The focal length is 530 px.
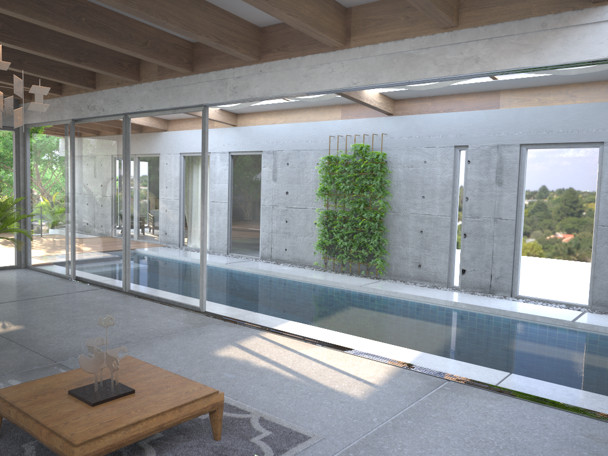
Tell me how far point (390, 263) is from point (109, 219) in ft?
16.6

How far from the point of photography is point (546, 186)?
8231 mm

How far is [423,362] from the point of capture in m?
5.29

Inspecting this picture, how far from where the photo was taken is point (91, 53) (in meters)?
6.89

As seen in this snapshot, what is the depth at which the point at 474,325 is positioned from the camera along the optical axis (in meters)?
7.06

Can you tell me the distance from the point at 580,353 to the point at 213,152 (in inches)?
370

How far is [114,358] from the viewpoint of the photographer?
336 centimetres

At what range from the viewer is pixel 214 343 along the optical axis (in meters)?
5.71

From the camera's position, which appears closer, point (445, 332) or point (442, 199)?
point (445, 332)

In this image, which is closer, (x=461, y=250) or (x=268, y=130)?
(x=461, y=250)

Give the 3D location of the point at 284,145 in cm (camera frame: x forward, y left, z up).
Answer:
(1148, 43, 181)

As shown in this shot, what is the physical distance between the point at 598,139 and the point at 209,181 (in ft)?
28.2

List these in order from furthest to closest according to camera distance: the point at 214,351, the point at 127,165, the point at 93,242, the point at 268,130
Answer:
the point at 268,130, the point at 93,242, the point at 127,165, the point at 214,351

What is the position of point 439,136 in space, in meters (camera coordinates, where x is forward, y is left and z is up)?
(9.23, -2.38, 1.61)

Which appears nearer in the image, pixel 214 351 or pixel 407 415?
pixel 407 415

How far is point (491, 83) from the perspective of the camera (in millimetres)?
8277

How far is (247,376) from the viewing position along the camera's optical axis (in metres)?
4.77

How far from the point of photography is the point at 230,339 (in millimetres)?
5883

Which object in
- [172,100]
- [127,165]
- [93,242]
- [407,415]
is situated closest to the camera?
[407,415]

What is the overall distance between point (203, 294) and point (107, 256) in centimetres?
237

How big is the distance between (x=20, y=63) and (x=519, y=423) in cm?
751

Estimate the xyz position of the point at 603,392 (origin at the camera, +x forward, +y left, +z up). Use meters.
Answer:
(4.78, -2.72, -1.49)

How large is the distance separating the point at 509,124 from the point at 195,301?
5.63 m
